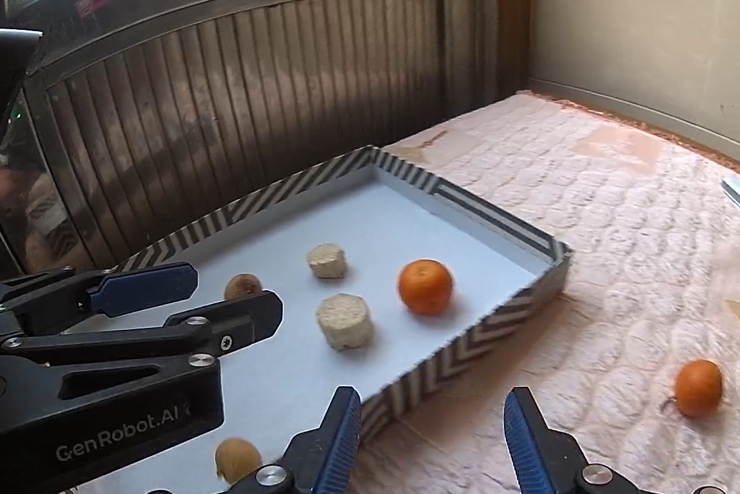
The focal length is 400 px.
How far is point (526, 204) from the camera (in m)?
0.34
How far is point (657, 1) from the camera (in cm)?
48.4
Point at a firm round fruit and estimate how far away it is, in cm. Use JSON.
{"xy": [698, 382], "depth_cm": 17.3}
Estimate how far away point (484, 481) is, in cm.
17.2
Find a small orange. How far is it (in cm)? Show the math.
Location: (424, 283)
Endpoints: (397, 287), (453, 287)
Span in the image = 453 - 397 = 56 px
Physical span: about 3.2 cm
Distance = focal length * physical span / span in the image = 400 * 3.2 / 56 = 22.9 cm
